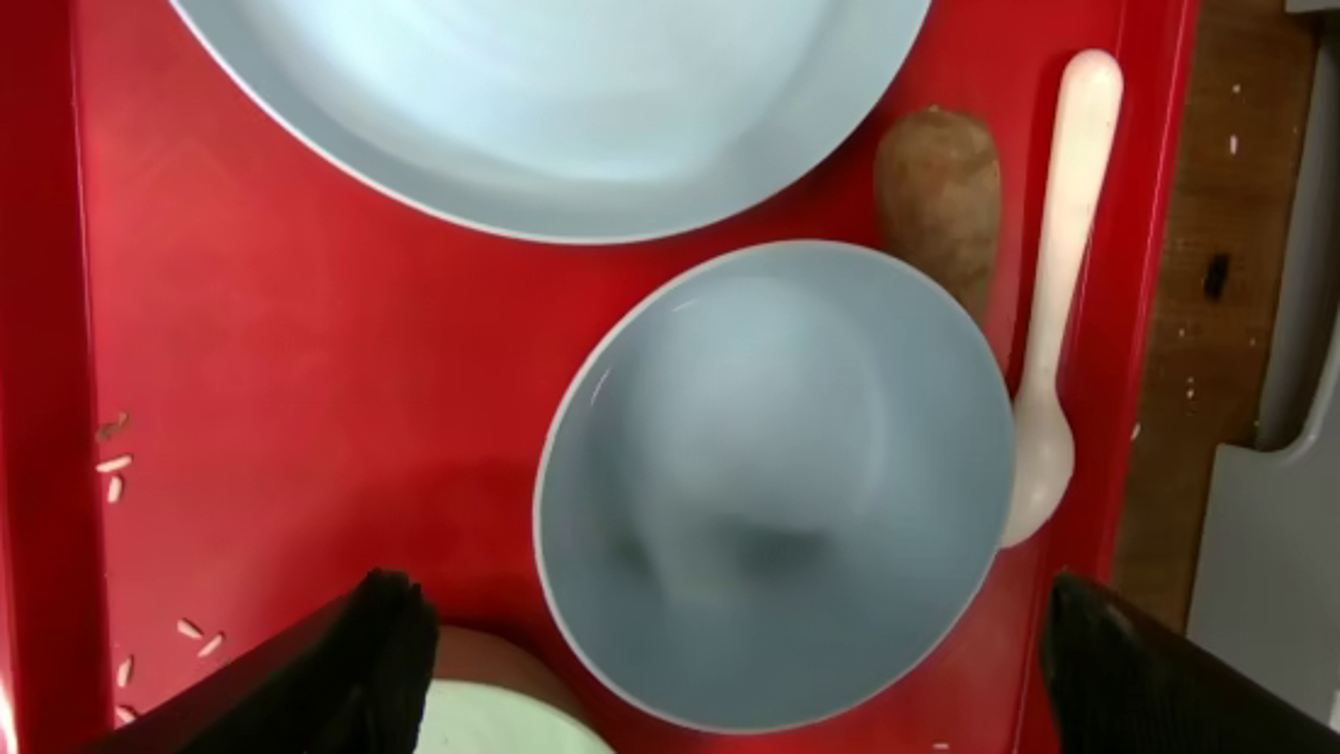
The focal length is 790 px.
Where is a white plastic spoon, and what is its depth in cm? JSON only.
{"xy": [1090, 79], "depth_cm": 23.4}
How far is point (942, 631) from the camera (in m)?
0.20
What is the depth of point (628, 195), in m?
0.20
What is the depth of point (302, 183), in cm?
18.6
